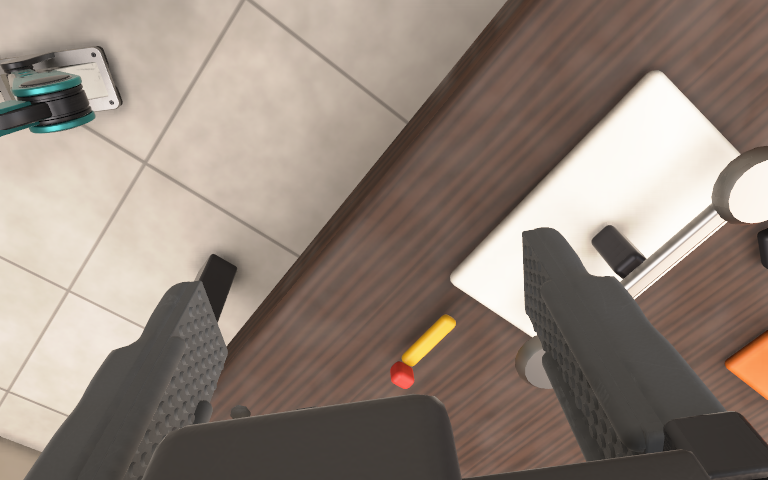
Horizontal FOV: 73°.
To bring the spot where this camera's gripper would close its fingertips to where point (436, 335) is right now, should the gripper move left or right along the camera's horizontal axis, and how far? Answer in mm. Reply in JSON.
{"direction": "right", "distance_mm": 41}

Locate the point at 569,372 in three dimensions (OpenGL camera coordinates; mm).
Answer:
(44, -31, -122)

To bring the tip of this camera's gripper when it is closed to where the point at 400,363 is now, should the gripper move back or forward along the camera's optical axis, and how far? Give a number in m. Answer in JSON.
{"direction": "forward", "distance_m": 0.207}

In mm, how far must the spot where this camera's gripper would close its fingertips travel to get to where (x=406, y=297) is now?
215

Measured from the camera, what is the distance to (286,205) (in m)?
1.140

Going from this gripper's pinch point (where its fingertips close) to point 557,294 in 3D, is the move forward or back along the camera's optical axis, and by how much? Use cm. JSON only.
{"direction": "back", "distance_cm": 3.8}

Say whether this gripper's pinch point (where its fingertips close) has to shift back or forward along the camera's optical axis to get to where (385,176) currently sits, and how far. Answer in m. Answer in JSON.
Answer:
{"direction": "forward", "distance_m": 0.172}

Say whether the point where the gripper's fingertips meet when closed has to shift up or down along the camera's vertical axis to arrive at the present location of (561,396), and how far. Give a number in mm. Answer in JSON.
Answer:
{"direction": "down", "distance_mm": 21}

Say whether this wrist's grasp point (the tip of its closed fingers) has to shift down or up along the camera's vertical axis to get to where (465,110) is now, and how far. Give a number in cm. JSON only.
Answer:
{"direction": "up", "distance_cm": 9.3}

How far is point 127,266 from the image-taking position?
3.921 ft

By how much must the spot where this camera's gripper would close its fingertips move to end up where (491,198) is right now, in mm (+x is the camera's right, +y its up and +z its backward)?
(75, 43, -178)

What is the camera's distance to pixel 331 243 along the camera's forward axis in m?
0.350

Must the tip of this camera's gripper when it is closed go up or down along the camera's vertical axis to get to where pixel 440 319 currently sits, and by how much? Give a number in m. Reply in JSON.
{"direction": "down", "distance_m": 0.038}

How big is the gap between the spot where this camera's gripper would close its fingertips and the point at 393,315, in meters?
0.224

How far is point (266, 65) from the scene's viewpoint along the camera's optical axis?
994mm

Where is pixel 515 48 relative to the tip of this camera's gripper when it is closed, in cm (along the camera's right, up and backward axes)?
(7.9, 12.4, -13.3)

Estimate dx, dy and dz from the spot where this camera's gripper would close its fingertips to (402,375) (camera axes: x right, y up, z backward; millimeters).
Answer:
(18, -77, -199)

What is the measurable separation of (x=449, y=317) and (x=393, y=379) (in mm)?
59
